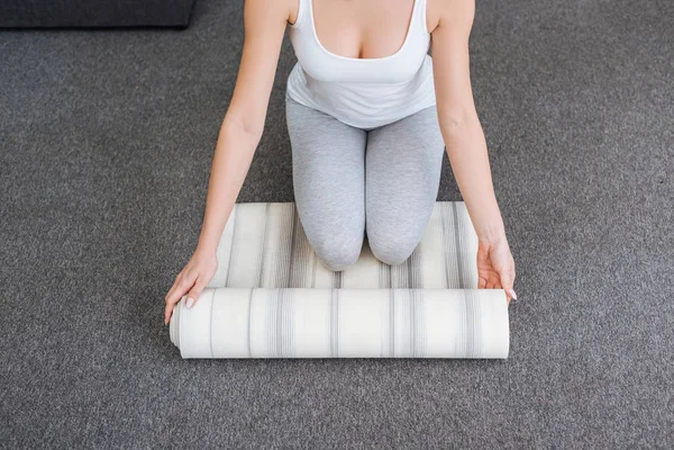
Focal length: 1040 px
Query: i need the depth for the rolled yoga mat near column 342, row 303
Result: 193.4 centimeters
